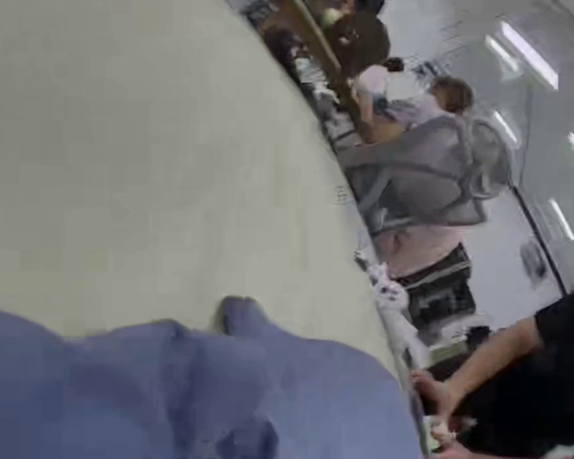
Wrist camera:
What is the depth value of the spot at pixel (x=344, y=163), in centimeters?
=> Maybe 143.8 centimeters.
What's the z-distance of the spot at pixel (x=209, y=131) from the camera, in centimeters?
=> I'd estimate 30.2 centimeters.
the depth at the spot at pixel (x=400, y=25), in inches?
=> The spot at pixel (x=400, y=25) sits about 236.6 inches away.
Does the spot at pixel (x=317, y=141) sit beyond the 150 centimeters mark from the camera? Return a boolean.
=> False
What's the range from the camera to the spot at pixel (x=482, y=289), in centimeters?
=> The spot at pixel (x=482, y=289) sits about 688.3 centimeters away.
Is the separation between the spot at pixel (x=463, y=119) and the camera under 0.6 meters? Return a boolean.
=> False
